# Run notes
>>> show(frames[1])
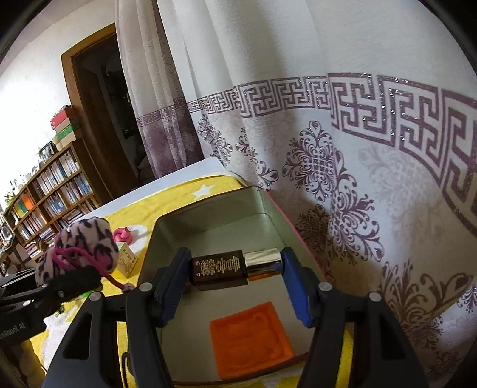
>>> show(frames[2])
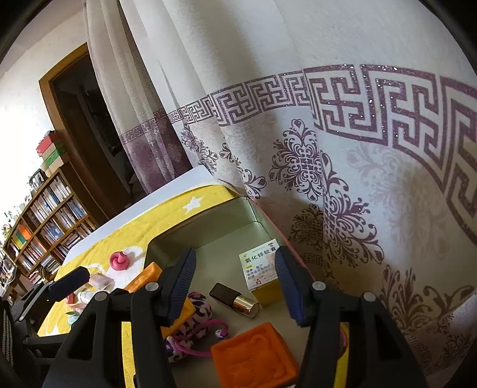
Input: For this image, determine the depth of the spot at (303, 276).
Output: It's 83mm away.
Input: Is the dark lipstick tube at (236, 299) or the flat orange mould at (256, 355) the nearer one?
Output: Closer: the flat orange mould
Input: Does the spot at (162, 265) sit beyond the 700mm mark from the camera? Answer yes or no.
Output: No
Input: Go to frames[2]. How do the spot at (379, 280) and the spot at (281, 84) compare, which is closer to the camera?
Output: The spot at (379, 280), I think.
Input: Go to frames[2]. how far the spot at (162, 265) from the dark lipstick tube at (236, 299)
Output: I'd say 149mm.
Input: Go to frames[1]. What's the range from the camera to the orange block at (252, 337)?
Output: About 105mm.
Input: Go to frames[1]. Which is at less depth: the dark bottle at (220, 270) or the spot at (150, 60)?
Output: The dark bottle at (220, 270) is the nearer one.
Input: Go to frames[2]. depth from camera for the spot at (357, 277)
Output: The spot at (357, 277) sits about 158mm away.
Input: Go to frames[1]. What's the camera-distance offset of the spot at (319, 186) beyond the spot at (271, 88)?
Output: Roughly 85mm farther from the camera.
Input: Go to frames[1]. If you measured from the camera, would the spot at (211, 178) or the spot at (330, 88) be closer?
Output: The spot at (330, 88) is in front.
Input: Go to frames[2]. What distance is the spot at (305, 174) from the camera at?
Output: The camera is 282mm from the spot at (305, 174).
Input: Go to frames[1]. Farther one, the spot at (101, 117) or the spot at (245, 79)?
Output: It would be the spot at (101, 117).
